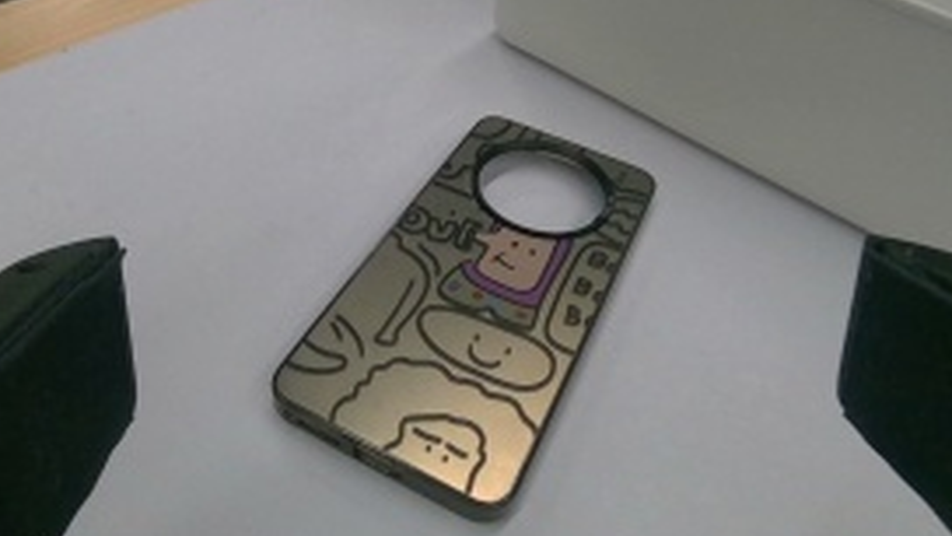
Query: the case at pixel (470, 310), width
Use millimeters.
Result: 76 millimeters wide.
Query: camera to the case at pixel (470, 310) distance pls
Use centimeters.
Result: Estimated at 24.8 centimeters.
